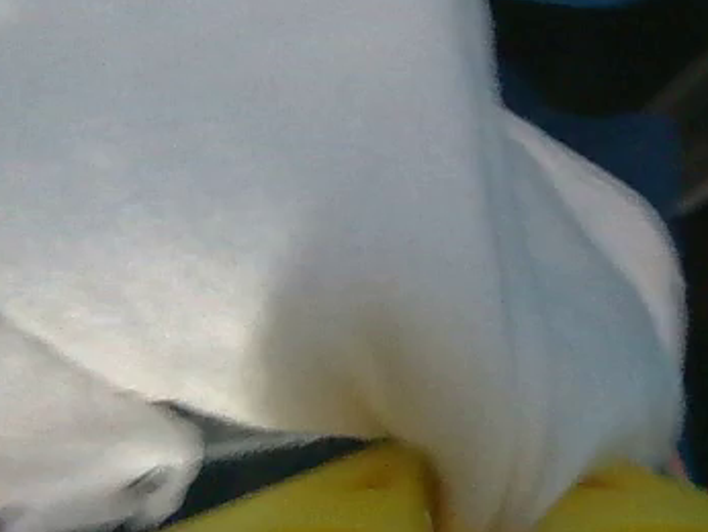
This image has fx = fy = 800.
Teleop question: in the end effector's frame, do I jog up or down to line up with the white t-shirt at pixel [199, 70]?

Up.

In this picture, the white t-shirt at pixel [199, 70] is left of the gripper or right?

Left.

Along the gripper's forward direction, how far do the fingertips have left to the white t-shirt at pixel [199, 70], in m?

0.051m.

